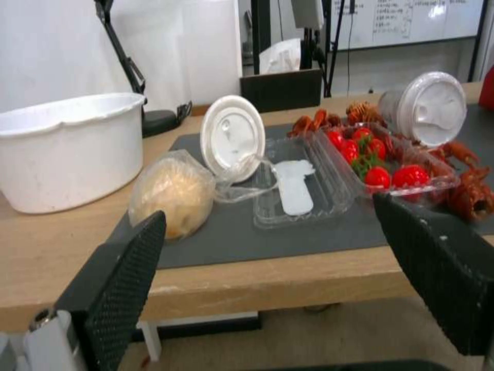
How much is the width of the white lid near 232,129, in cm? ~8.7 cm
